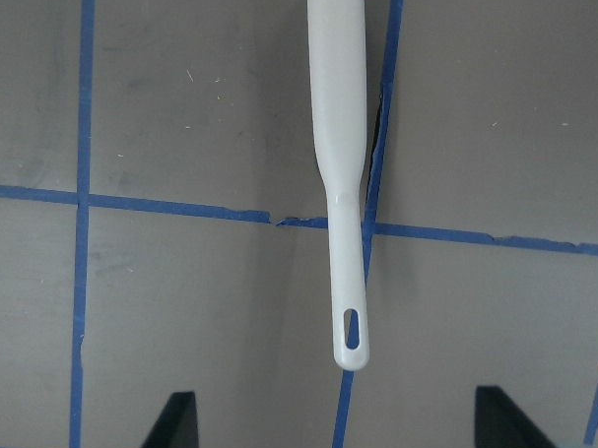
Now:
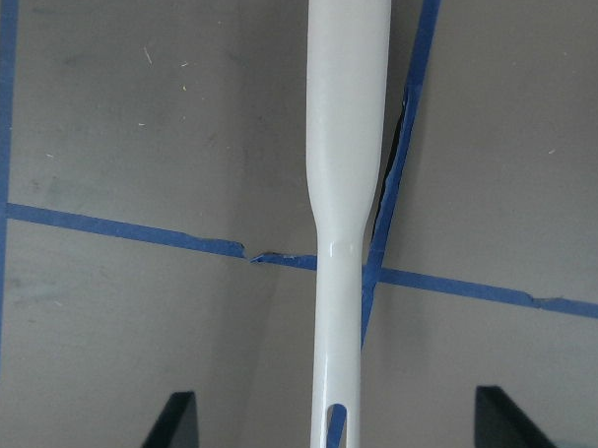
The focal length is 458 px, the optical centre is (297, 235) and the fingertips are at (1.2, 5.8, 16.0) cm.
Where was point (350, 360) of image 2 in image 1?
[357, 279]
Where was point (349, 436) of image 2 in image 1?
[360, 332]
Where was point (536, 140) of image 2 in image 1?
[482, 116]
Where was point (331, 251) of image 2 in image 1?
[337, 201]
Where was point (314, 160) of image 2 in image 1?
[319, 132]
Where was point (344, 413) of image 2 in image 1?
[356, 316]
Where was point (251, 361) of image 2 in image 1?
[281, 305]
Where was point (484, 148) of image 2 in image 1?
[443, 125]
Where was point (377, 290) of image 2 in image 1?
[374, 241]
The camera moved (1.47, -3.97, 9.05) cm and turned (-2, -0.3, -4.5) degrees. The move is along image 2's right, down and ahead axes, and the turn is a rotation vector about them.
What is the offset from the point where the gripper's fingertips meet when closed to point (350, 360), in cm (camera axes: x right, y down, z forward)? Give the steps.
Same point in image 1: (357, 279)
Lens distortion: small
Without the rotation = (357, 279) rotated by (2, 0.3, 4.5) degrees = (356, 268)
Shift in y = 268 - 360 = -92 px
Pixels from centre = 268 - 235 = 33 px
Depth = (focal length × move down - pixels from centre × move ahead) / shift = (458 × (-3.97) - 33 × 9.05) / (-92) = (-1818.26 - 298.65) / (-92) = -2116.91 / (-92) = 23.0 cm
Right of the camera = (x - centre x) × depth / focal length = (350 - 297) × 23.0 / 458 = 2.7 cm
Down from the camera = (y - centre y) × depth / focal length = (360 - 235) × 23.0 / 458 = 6.3 cm
Offset = (right, down, depth) - fingertips = (2.7, 6.3, 23.0) - (1.2, 5.8, 16.0) = (1.5, 0.5, 7.0) cm
Between the fingers? no
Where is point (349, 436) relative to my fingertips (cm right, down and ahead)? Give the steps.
Same point in image 1: (360, 332)
Lens distortion: small
Without the rotation = (360, 332) rotated by (2, 0.3, 4.5) degrees = (355, 320)
Shift in y = 320 - 436 = -116 px
Pixels from centre = 320 - 235 = 85 px
Depth = (focal length × move down - pixels from centre × move ahead) / shift = (458 × (-3.97) - 85 × 9.05) / (-116) = (-1818.26 - 769.25) / (-116) = -2587.51 / (-116) = 22.3 cm
Right of the camera = (x - centre x) × depth / focal length = (349 - 297) × 22.3 / 458 = 2.5 cm
Down from the camera = (y - centre y) × depth / focal length = (436 - 235) × 22.3 / 458 = 9.8 cm
Offset = (right, down, depth) - fingertips = (2.5, 9.8, 22.3) - (1.2, 5.8, 16.0) = (1.3, 4.0, 6.3) cm
Between the fingers? no
